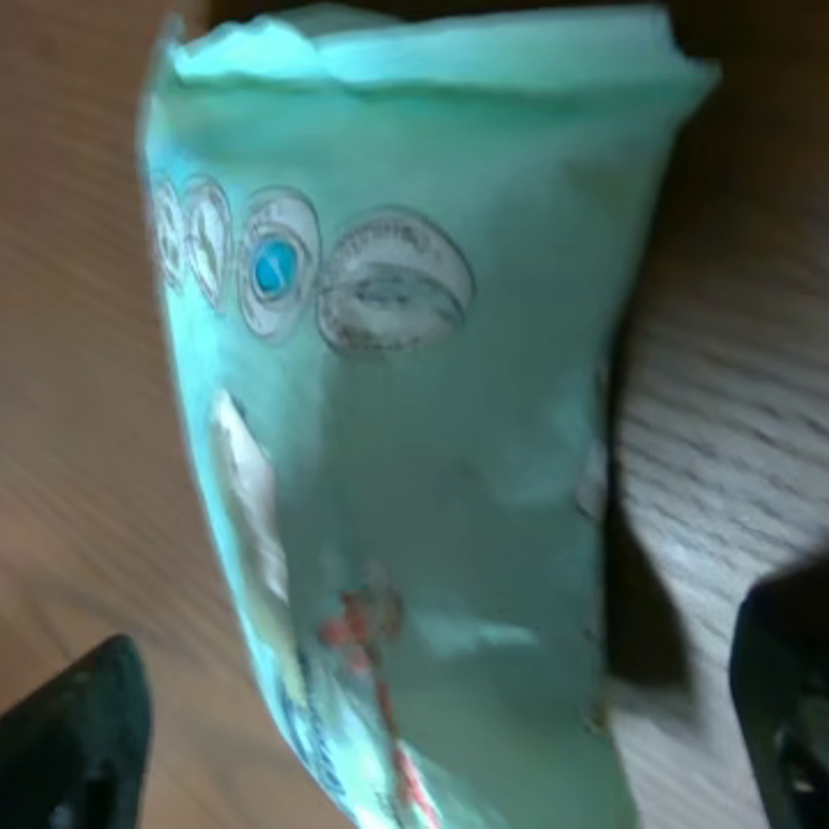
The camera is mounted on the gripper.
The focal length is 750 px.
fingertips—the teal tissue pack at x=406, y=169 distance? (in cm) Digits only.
6

